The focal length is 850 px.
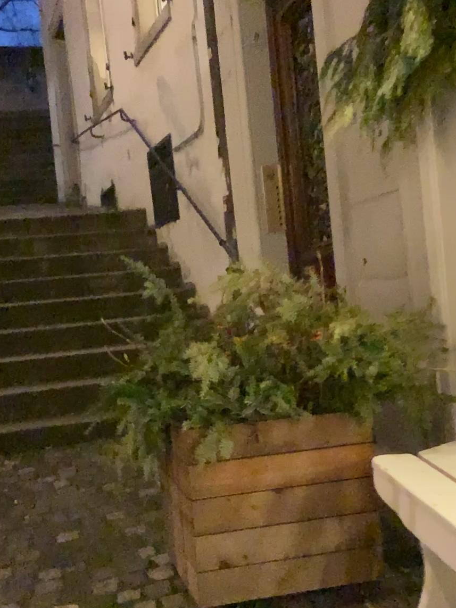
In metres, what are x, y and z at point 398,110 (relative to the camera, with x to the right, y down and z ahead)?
(0.44, -0.49, 2.20)

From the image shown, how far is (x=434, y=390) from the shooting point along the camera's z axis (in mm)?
2443

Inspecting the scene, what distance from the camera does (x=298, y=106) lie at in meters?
3.82

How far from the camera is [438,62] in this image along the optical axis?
211 cm

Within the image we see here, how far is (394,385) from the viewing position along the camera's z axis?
2.29 m

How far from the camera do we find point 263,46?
4159mm

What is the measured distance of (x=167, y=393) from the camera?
2.42m

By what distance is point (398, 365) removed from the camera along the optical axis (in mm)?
2307

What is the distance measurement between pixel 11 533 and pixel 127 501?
493mm

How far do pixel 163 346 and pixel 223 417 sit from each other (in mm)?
305

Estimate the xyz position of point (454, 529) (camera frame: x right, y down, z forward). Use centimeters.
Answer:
(45, 45, 172)

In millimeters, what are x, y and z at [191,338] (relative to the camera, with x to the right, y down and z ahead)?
(-108, 100, 2477)

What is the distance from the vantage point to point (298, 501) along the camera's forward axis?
2300 mm

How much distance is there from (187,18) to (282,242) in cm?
171

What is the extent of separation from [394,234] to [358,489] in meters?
0.82

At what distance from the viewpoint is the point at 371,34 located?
2126mm
